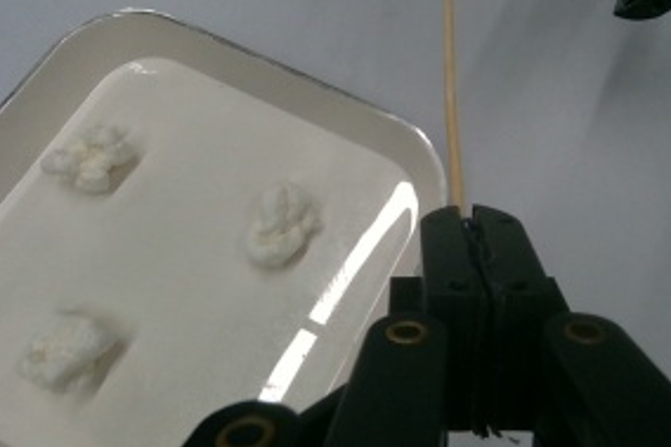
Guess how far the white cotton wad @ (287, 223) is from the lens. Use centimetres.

16.4

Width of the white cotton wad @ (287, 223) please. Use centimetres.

1.8

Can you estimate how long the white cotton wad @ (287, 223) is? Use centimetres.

2.8

